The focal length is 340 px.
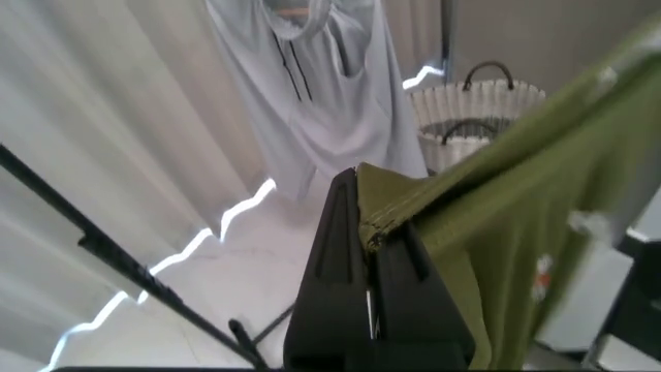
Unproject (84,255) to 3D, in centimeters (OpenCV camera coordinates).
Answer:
(-89.7, 25.1, 122.3)

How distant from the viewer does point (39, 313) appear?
4.090 feet

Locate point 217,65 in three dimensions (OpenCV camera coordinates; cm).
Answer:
(-41.2, -45.8, 125.0)

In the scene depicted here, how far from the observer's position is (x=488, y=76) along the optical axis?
1.10m

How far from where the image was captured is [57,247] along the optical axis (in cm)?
116.5

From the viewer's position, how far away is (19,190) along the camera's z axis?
104.3 cm

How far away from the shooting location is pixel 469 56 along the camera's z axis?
1656mm

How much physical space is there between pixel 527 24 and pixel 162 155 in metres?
1.59

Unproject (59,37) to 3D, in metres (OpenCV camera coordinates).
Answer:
(-0.772, -0.434, 0.954)

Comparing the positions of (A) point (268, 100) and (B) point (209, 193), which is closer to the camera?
(A) point (268, 100)

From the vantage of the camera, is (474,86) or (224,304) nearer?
(474,86)

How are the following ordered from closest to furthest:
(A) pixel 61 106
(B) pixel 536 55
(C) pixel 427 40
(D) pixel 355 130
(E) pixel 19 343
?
(D) pixel 355 130
(A) pixel 61 106
(E) pixel 19 343
(B) pixel 536 55
(C) pixel 427 40

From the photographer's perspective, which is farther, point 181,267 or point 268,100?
point 181,267

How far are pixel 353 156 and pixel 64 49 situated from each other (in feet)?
3.01

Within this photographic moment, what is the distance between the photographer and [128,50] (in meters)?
1.07

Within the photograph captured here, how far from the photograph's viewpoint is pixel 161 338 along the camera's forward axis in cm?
125.3

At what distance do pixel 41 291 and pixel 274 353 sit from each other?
893 millimetres

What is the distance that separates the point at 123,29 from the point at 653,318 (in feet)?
4.70

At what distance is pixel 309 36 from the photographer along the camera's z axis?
590 millimetres

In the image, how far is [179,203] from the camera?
1.40 meters

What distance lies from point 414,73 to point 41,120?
1794 mm

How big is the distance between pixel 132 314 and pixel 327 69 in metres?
1.31

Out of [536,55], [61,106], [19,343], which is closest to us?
[61,106]
